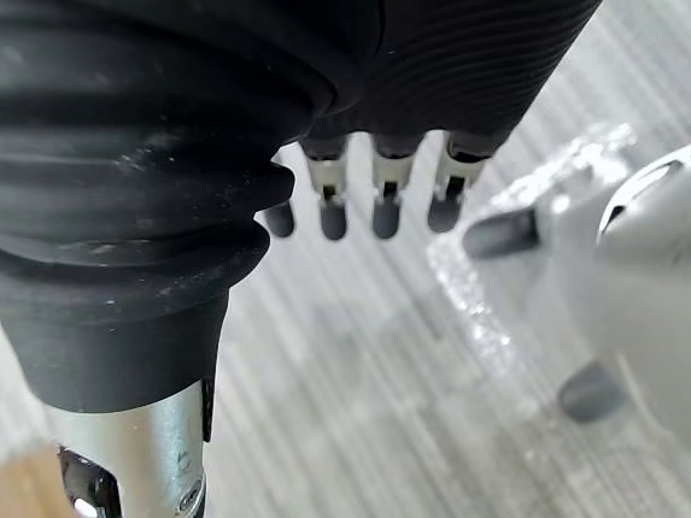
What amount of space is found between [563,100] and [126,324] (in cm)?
63.8

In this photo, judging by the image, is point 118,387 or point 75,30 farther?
point 118,387

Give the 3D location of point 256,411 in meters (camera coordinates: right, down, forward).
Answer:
(-0.164, 0.281, 0.660)

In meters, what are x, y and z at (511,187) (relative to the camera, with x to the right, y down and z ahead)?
(0.243, -0.104, 0.544)

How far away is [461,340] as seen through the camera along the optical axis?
0.564m

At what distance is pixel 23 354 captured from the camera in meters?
0.062

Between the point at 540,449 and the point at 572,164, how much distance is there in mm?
423

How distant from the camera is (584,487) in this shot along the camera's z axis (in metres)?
0.531

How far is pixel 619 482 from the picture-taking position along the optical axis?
51.9 cm

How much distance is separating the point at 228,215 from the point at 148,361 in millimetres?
31

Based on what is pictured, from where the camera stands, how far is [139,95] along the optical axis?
4.5 cm

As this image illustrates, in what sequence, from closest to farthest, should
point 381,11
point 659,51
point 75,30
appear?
point 75,30 < point 381,11 < point 659,51

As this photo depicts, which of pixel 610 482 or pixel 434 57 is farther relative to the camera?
pixel 610 482

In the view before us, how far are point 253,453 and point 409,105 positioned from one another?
72.7cm

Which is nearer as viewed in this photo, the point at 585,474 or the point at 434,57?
the point at 434,57

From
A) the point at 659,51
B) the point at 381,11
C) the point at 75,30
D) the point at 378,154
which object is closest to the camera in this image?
the point at 75,30

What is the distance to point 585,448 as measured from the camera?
0.529 metres

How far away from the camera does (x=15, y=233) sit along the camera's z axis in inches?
1.98

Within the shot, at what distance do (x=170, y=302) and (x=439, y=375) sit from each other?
572 mm

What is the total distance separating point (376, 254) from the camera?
0.593m

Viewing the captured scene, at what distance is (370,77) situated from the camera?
7.5 centimetres

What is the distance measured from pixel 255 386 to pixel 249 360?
48 mm

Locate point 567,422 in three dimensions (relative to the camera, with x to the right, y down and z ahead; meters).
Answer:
(0.325, 0.240, 0.533)
